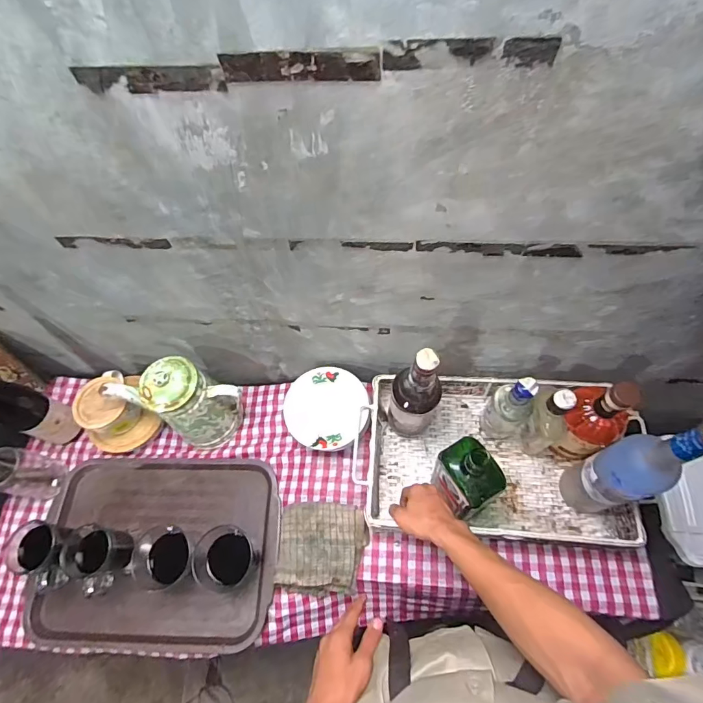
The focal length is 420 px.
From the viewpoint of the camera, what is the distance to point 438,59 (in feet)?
1.020

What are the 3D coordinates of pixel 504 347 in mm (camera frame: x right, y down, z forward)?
(256, -7, 705)

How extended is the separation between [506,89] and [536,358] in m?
0.498

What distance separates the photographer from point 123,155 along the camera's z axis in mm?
411

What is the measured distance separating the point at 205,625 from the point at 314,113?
0.761 meters

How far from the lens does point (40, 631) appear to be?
69.9 centimetres

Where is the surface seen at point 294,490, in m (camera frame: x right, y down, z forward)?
(-0.104, 0.253, 0.768)

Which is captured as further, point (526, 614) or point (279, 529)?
point (279, 529)

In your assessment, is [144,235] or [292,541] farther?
[292,541]

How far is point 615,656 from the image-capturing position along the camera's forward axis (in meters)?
0.376

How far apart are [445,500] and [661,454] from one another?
0.294 metres

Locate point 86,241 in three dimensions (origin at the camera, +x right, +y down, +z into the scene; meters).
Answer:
(-0.338, -0.140, 0.539)

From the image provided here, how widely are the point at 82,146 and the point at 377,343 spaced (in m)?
0.472

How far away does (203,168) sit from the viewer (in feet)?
1.377

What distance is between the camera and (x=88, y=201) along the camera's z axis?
1.544 ft

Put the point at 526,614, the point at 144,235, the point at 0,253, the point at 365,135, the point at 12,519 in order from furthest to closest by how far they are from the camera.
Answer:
the point at 12,519
the point at 0,253
the point at 144,235
the point at 526,614
the point at 365,135

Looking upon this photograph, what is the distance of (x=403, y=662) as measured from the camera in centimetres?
50.2

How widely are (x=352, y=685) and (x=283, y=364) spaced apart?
1.693ft

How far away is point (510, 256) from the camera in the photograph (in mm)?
496

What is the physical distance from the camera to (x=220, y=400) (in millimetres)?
775

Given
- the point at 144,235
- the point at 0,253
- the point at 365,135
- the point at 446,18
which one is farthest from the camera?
the point at 0,253

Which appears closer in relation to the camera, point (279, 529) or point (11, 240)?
point (11, 240)

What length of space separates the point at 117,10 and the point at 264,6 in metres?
0.108
